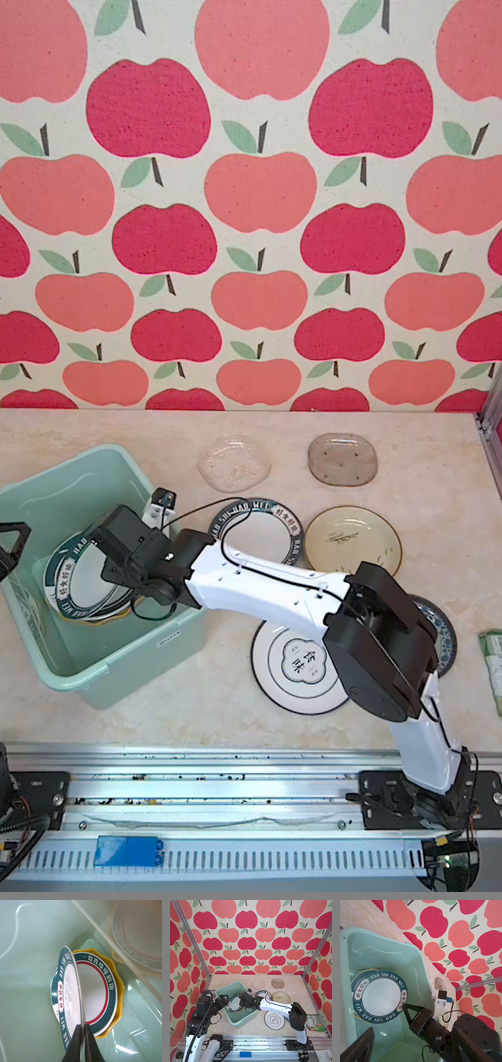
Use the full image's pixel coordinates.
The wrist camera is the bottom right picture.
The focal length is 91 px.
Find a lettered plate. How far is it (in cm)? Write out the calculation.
Pixel: (381, 996)
Opposite edges: (378, 970), (382, 1023)
Size in the image = √((382 − 378)² + (1023 − 970)²) = 53 px
Actual size ≈ 14.4 cm
Distance = focal length × actual size / size in the image = 91 × 14.4 / 53 = 24.7 cm
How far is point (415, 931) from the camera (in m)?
0.605
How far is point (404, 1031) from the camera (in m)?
0.414
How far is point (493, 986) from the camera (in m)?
0.804
